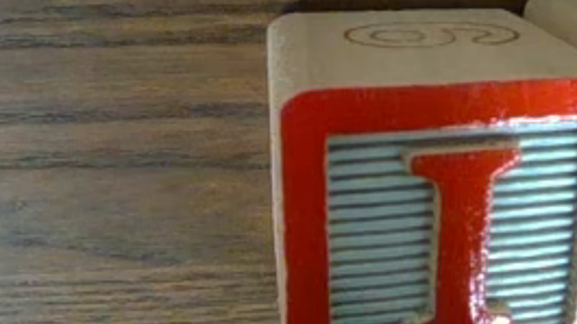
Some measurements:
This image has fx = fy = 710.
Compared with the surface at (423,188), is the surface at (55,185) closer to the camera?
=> no
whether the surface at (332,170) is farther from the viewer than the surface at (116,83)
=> no
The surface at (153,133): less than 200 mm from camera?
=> yes
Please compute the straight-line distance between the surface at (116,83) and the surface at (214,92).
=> approx 11 mm
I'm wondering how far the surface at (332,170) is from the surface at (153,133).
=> Looks like 37 mm.
